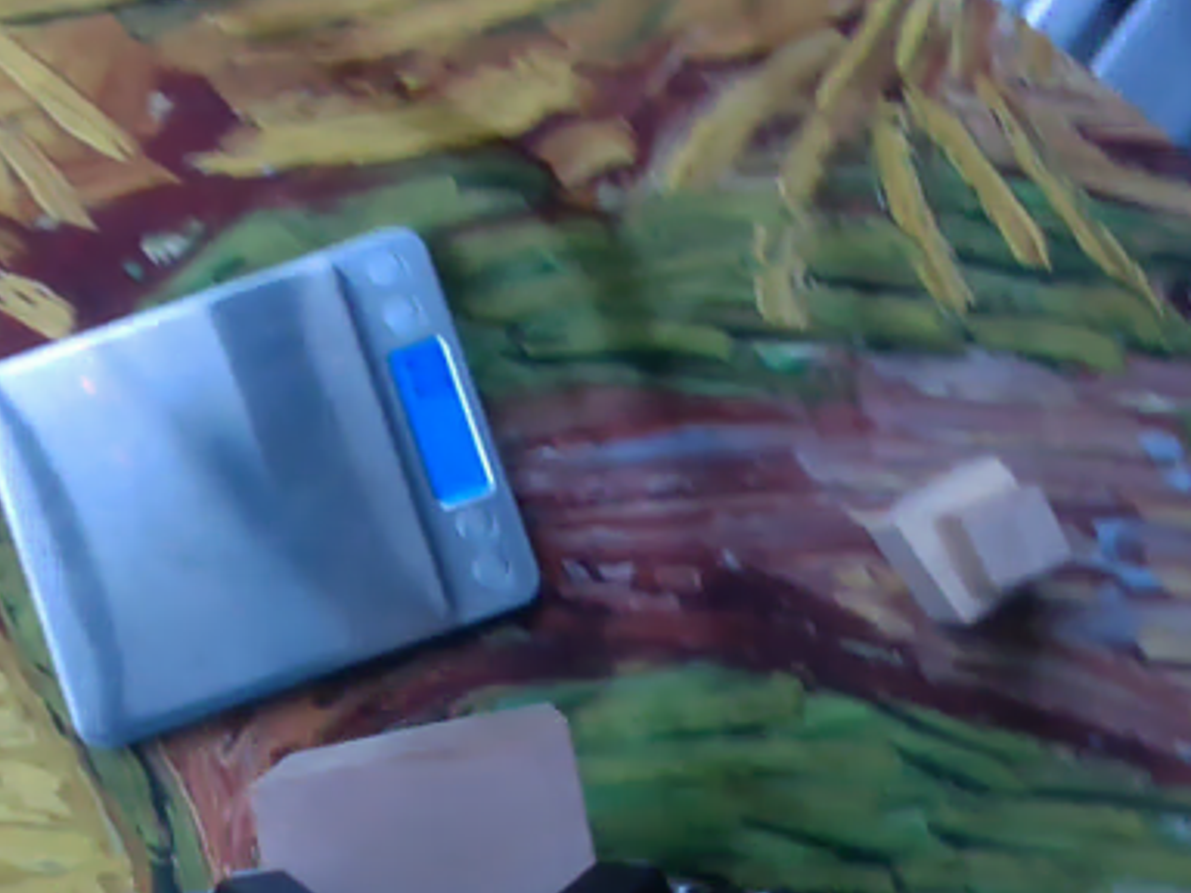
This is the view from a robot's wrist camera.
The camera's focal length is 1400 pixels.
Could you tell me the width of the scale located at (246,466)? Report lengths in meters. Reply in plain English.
The true width of the scale located at (246,466) is 0.125 m.
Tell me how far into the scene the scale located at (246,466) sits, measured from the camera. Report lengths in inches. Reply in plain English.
Relative to the camera, the scale located at (246,466) sits at a depth of 14.3 in.
